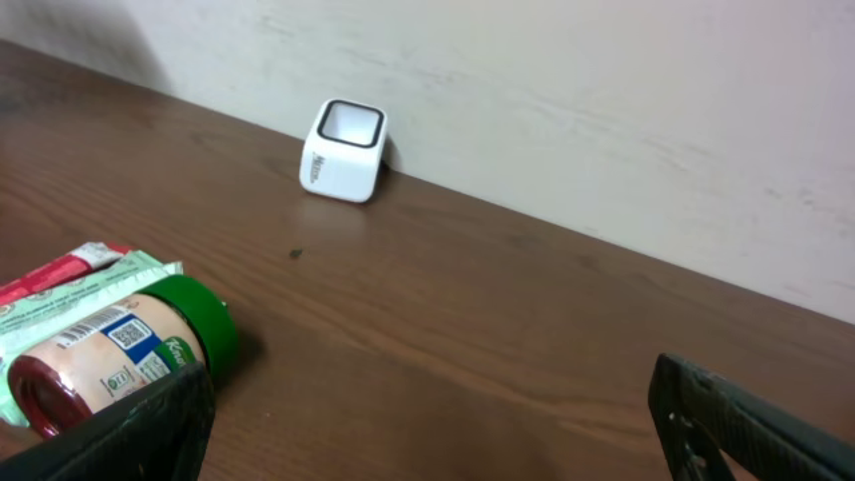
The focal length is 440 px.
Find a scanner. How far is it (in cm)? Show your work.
Location: (345, 150)
Endpoints: (305, 141), (381, 158)
Size in pixels = √((381 - 305)² + (158 - 141)²) = 78 px
Physical size ≈ 8.4 cm
Distance = focal length × physical size / size in pixels = 440 × 8.4 / 78 = 47.4 cm
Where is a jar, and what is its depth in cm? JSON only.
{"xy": [122, 349], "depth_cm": 20.2}
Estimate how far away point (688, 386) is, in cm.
8.1
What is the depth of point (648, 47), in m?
0.481
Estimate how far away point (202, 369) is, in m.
0.093
